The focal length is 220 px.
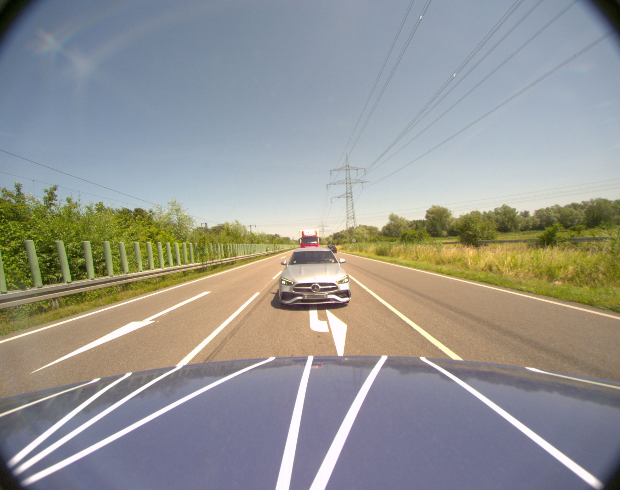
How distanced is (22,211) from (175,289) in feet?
18.3

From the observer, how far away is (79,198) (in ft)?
27.5

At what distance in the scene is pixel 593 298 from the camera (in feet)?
18.5

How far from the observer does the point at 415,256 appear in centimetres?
1720

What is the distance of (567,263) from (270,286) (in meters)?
10.9

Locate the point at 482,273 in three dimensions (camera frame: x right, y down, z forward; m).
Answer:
(8.00, 1.23, 10.17)

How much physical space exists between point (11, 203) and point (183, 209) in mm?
9536

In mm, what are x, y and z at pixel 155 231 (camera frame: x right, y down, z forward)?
(-10105, -1038, 14083)

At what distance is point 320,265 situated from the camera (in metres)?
7.43

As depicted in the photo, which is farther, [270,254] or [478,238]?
[270,254]

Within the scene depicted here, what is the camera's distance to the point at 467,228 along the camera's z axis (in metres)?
22.8

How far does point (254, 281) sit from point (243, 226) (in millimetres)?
27745

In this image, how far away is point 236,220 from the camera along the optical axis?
36.1 m

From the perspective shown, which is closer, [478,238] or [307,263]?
[307,263]

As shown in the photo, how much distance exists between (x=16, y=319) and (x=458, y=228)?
30.7 m

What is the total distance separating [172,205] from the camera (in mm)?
16920

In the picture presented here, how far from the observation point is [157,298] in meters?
7.59

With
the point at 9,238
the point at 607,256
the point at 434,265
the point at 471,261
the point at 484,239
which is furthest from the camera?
the point at 484,239

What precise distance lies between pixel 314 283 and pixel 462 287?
583 centimetres

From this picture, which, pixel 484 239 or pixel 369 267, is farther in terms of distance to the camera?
pixel 484 239

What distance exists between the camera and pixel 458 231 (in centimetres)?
2326

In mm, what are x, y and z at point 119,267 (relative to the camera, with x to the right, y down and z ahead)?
(-7336, 757, 8306)

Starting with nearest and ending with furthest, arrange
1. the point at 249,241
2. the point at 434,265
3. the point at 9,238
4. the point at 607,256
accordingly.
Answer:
the point at 607,256
the point at 9,238
the point at 434,265
the point at 249,241
